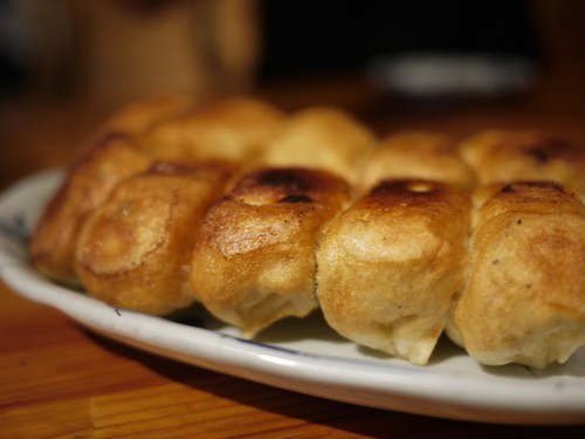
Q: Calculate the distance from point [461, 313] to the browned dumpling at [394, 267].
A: 1.9 cm
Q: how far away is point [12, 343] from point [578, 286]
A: 15.3 cm
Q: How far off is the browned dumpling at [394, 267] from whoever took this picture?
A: 21.6 cm
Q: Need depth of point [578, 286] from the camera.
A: 20.5 cm
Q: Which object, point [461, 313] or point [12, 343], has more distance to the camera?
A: Point [12, 343]
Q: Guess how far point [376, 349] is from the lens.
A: 23.0 cm
